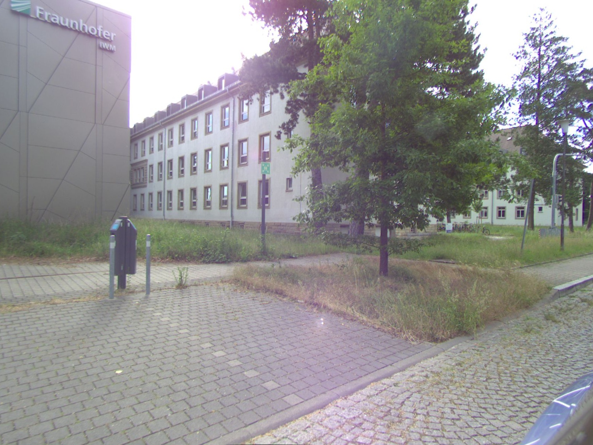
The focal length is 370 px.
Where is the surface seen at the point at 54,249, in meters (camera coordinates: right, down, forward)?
(-7.04, 0.74, 10.20)

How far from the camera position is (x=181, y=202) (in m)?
39.8

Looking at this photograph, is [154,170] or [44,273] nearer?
[44,273]

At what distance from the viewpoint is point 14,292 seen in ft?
20.7

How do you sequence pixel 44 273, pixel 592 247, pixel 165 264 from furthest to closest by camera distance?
pixel 592 247, pixel 165 264, pixel 44 273

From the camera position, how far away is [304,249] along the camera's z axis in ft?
45.0

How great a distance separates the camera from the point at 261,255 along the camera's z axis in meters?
12.1

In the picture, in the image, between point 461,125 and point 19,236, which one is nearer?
point 461,125

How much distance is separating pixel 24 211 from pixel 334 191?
41.9ft

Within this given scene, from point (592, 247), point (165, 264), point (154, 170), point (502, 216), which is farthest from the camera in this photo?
point (502, 216)

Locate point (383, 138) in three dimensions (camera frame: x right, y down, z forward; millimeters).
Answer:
(1875, -1752, 8169)

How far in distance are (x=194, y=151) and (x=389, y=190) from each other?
31454 millimetres

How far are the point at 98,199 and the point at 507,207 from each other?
70.3 meters

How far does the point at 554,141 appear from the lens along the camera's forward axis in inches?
1823

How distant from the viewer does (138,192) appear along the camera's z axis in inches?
1915

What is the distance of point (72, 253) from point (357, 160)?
8508 millimetres

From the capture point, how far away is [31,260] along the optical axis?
30.8ft

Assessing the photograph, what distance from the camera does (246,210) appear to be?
29.8 meters

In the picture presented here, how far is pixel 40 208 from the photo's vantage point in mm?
13929

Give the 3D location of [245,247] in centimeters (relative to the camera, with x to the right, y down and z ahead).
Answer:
(-167, 80, 1201)

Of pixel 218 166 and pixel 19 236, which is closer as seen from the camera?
pixel 19 236

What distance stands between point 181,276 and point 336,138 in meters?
4.63

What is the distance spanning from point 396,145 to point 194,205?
31.8 m
